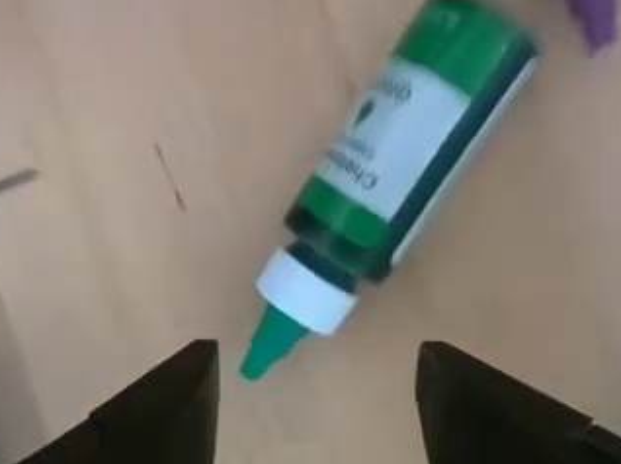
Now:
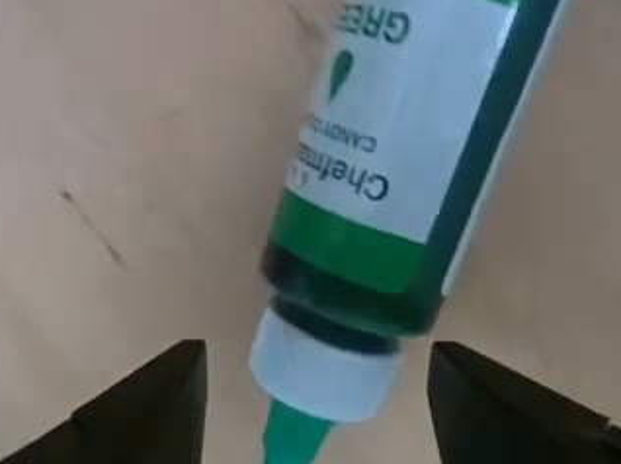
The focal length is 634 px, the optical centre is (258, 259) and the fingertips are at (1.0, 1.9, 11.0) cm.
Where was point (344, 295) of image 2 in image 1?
[333, 242]
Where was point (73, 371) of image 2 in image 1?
[123, 285]
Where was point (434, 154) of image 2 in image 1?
[406, 169]
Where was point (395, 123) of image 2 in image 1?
[388, 146]
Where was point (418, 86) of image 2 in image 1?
[407, 129]
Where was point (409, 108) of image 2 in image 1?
[398, 139]
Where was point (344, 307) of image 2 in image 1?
[331, 250]
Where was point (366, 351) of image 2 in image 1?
[338, 285]
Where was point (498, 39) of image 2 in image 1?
[458, 114]
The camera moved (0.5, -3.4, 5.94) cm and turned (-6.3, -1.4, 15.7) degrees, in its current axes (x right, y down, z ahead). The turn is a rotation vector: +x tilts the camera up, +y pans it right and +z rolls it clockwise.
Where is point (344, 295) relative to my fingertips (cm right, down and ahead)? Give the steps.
In image 1: (333, 242)
Lens distortion: small
Without the rotation = (333, 242) rotated by (6.3, 1.4, -15.7) degrees = (332, 150)
Disparity in y = 150 − 295 = -145 px
Pixels from centre = 150 − 259 = -109 px
Depth = (focal length × move down − pixels from centre × move ahead) / disparity = (634 × (-3.4) − (-109) × 5.94) / (-145) = (-2155.6 − (-647.46)) / (-145) = -1508.14 / (-145) = 10.4 cm
Right of the camera = (x − centre x) × depth / focal length = (344 − 258) × 10.4 / 634 = 1.4 cm
Down from the camera = (y − centre y) × depth / focal length = (295 − 259) × 10.4 / 634 = 0.6 cm
From the fingertips = (right, down, depth) − fingertips = (1.4, 0.6, 10.4) − (1.0, 1.9, 11.0) = (0.4, -1.3, -0.6) cm
Between the fingers? maybe
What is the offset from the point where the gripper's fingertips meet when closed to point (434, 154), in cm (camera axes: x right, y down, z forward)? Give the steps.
In image 1: (406, 169)
Lens distortion: small
Without the rotation = (406, 169) rotated by (6.3, 1.4, -15.7) degrees = (386, 56)
Disparity in y = 56 − 154 = -98 px
Pixels from centre = 56 − 259 = -203 px
Depth = (focal length × move down − pixels from centre × move ahead) / disparity = (634 × (-3.4) − (-203) × 5.94) / (-98) = (-2155.6 − (-1205.82)) / (-98) = -949.78 / (-98) = 9.7 cm
Right of the camera = (x − centre x) × depth / focal length = (434 − 258) × 9.7 / 634 = 2.7 cm
Down from the camera = (y − centre y) × depth / focal length = (154 − 259) × 9.7 / 634 = -1.6 cm
From the fingertips = (right, down, depth) − fingertips = (2.7, -1.6, 9.7) − (1.0, 1.9, 11.0) = (1.7, -3.5, -1.3) cm
Between the fingers? no
